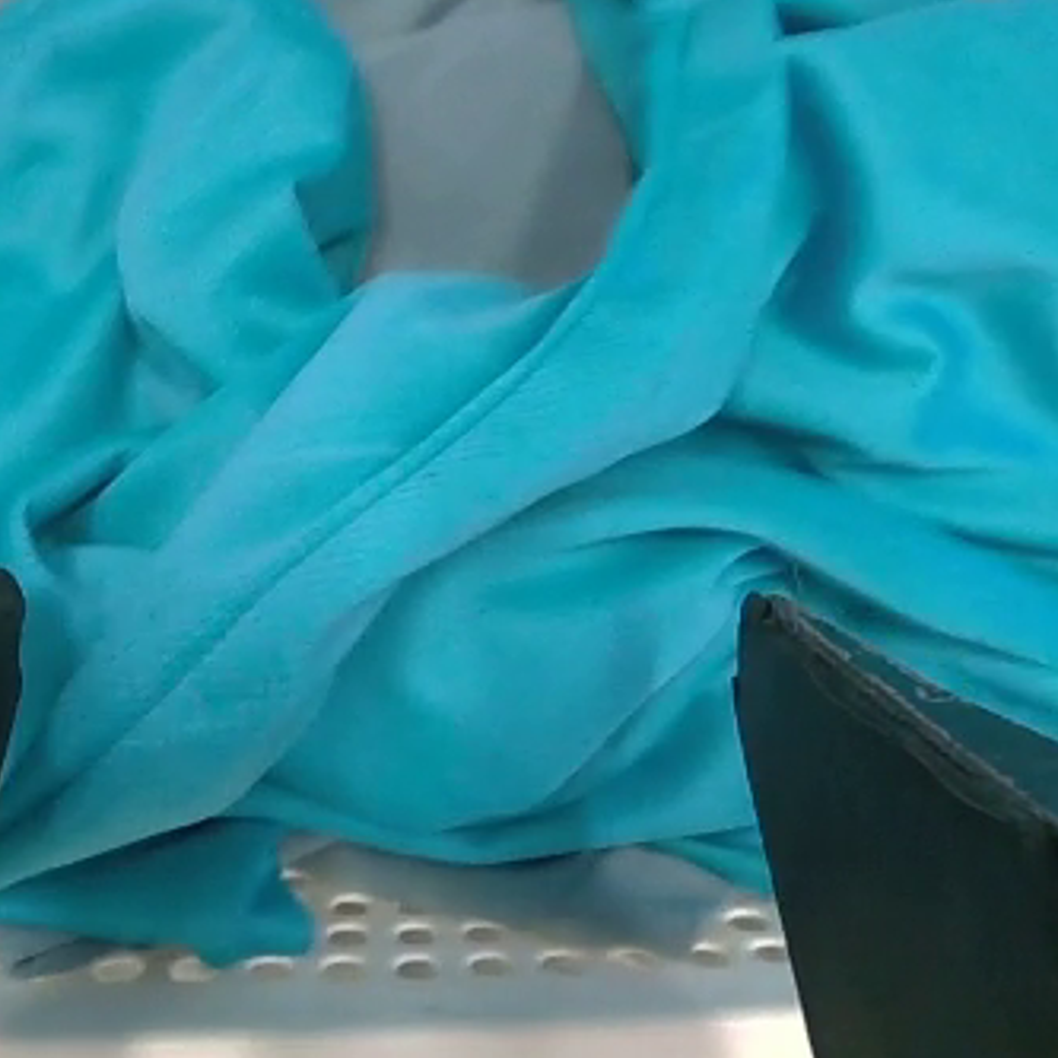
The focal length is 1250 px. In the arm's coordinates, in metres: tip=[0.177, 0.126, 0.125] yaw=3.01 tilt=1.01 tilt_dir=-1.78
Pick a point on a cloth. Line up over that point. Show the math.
Cloth: pixel (989, 332)
Going straight down, the gripper lands at: (362, 617)
Offset right in the image ≈ 0.108 m
Offset up in the image ≈ 0.050 m
Image right, in the arm's axes = (cos(yaw), sin(yaw)) = (cos(3.01), sin(3.01)) = (-0.991, 0.131)
Image up, in the arm's axes = (-sin(yaw), cos(yaw)) = (-0.131, -0.991)
Move = offset right * image right + offset up * image up = 0.108 * (-0.991, 0.131) + 0.050 * (-0.131, -0.991) = (-0.114, -0.035) m
Goal = tip + move = (0.177, 0.126) + (-0.114, -0.035) = (0.063, 0.091) m
Distance to move = sqrt((-0.114)^2 + (-0.035)^2) = 0.119 m
Lined up already (within 0.02 m)? 0.119 >= 0.02, so no
